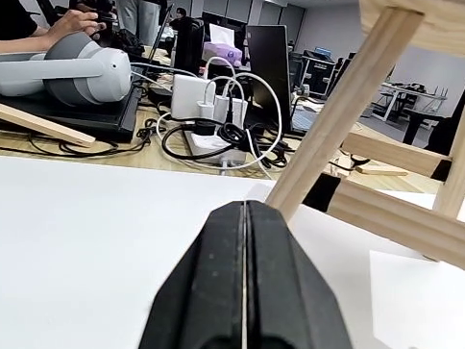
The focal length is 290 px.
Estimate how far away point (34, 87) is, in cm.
47.9
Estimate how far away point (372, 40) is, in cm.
15.6
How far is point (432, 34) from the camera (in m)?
0.183
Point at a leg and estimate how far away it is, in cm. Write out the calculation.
Location: (394, 30)
Endpoints: (329, 101), (357, 118)
Span in pixels = sqrt((357 - 329)**2 + (118 - 101)**2) = 33 px
Real span ~ 1.8 cm
Depth = focal length * real span / span in pixels = 290 * 1.8 / 33 = 15.8 cm
